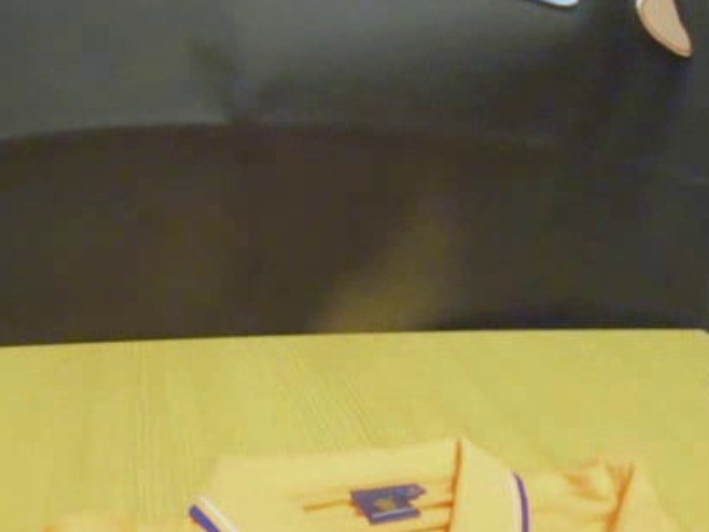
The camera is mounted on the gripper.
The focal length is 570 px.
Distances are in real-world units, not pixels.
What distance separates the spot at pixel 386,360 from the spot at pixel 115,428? ~23.3 cm
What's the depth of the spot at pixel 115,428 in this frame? ~30.5 cm
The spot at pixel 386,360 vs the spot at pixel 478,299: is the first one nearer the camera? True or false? True
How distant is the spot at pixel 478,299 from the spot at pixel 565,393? ~14.9 cm
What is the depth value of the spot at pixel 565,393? ~45.4 cm
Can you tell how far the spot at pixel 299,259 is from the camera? ~48.1 cm
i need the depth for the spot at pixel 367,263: ~50.5 cm
